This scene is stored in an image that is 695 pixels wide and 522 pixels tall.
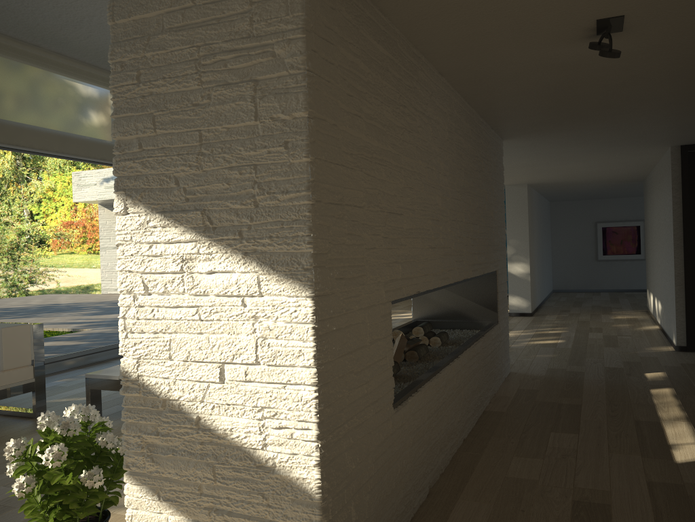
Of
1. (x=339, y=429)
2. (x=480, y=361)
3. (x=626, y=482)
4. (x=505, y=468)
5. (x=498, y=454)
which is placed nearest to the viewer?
(x=339, y=429)

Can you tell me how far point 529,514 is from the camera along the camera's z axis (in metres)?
2.40

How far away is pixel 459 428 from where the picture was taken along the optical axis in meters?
3.23

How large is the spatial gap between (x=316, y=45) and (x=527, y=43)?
1326 mm

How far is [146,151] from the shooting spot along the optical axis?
1.85 metres

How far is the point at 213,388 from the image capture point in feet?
5.81

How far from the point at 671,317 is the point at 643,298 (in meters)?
5.47

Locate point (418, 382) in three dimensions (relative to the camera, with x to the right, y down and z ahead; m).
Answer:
(0.31, 0.56, 2.63)

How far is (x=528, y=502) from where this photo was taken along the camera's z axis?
2511 millimetres

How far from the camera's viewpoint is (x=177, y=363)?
182 centimetres

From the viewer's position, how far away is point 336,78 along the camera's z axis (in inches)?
71.8

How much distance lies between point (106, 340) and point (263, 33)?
541 cm

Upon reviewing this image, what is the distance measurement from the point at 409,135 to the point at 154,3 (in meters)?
1.12

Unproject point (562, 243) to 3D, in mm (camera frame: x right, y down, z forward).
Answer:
(4629, -205, 12929)

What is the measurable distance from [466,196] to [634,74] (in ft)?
3.58

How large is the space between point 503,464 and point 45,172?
4890mm

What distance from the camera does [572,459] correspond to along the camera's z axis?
299 cm

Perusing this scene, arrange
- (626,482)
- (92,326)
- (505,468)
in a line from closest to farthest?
1. (626,482)
2. (505,468)
3. (92,326)

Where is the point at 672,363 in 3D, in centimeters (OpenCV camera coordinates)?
(280, 95, 518)

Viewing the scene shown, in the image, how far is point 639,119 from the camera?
14.4 feet

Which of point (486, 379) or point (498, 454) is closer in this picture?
point (498, 454)

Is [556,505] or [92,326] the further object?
[92,326]

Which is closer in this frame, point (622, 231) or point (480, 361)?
point (480, 361)
